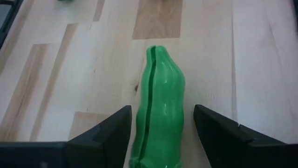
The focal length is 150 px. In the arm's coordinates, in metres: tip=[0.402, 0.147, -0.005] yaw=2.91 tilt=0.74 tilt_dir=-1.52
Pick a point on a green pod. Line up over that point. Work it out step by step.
Green pod: pixel (160, 101)
Spot straight below the gripper: (164, 110)
Gap right in the picture ≈ 0.001 m
Gap up in the picture ≈ 0.002 m
Picture right, in the arm's axes = (cos(yaw), sin(yaw)) = (cos(2.91), sin(2.91)) = (-0.973, 0.230)
Picture up, in the arm's axes = (-sin(yaw), cos(yaw)) = (-0.230, -0.973)
Move = gap right · picture right + gap up · picture up = 0.001 · (-0.973, 0.230) + 0.002 · (-0.230, -0.973) = (-0.001, -0.002) m
Target = tip + move = (0.402, 0.147) + (-0.001, -0.002) = (0.401, 0.145) m
Length of the move = √((-0.001)² + (-0.002)²) = 0.002 m
Lined up before the move (within 0.02 m)? 0.002 < 0.02, so yes
